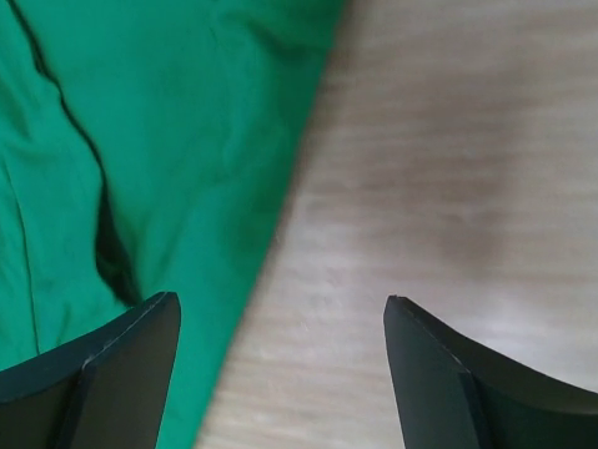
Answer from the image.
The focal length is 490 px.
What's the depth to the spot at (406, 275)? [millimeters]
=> Looks like 171 mm.
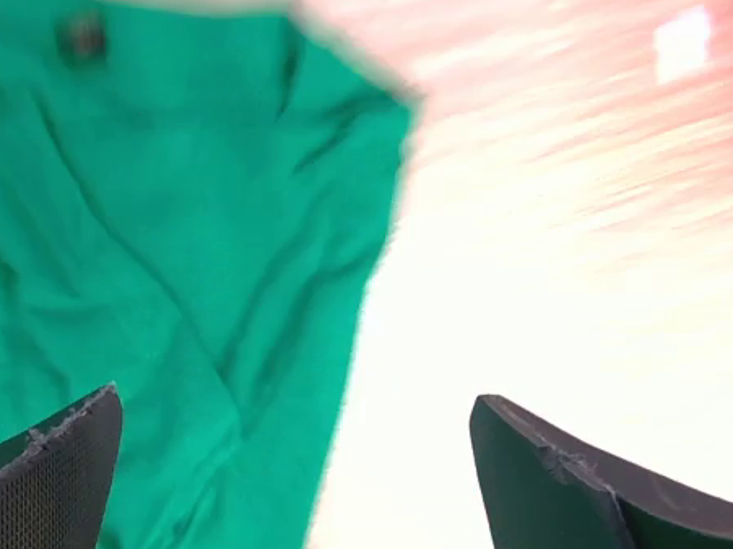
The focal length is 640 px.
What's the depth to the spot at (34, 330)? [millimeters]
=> Looks like 245 mm.
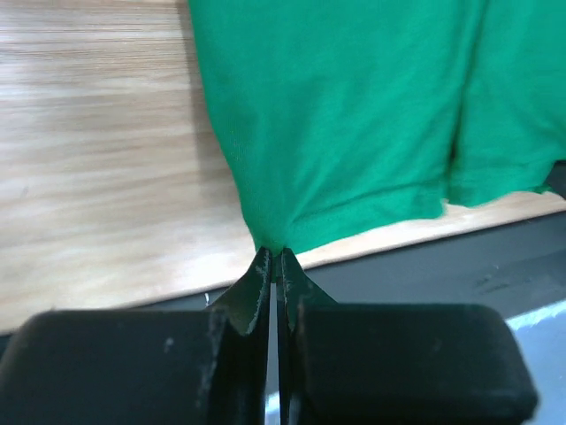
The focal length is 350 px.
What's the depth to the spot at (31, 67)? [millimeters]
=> Looks like 111 mm.
